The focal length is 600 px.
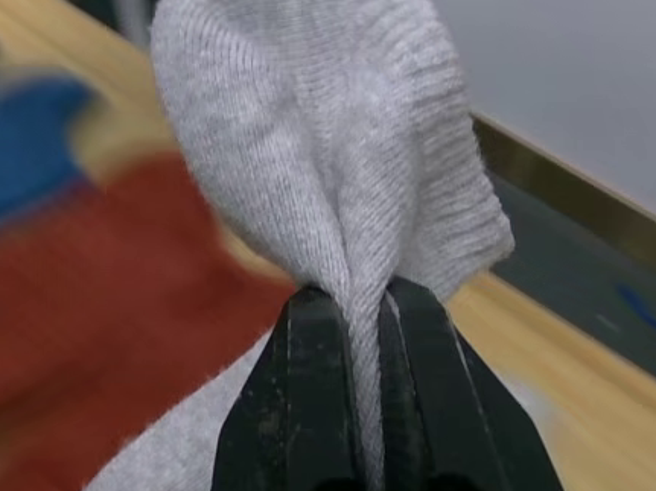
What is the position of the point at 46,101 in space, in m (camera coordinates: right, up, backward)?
(-0.144, 0.074, -0.292)

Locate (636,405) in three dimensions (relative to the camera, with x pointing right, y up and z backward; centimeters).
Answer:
(12.4, -6.4, -24.2)

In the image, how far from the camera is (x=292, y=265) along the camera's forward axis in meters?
0.092

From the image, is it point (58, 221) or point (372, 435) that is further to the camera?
point (58, 221)

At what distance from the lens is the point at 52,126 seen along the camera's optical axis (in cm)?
28.5

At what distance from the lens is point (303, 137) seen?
99 millimetres

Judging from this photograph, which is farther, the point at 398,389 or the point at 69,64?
the point at 69,64

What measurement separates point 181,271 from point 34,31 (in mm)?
192

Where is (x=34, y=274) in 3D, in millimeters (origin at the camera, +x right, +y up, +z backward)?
(-125, -12, -244)

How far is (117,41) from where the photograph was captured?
33.3cm

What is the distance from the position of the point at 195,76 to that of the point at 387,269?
0.045m

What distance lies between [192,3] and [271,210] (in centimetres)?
3.8

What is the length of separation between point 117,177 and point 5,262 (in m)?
0.064

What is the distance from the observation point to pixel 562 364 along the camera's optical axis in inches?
9.81

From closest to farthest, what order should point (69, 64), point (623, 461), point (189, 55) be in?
point (189, 55), point (623, 461), point (69, 64)

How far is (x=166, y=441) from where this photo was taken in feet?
0.302

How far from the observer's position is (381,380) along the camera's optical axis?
0.246ft

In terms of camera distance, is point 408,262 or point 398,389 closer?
point 398,389

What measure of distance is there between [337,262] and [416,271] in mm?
24

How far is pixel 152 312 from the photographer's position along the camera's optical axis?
24.5 centimetres

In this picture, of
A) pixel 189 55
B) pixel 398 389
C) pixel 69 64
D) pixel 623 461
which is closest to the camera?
pixel 398 389

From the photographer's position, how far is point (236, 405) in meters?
0.071

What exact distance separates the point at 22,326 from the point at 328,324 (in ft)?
0.640
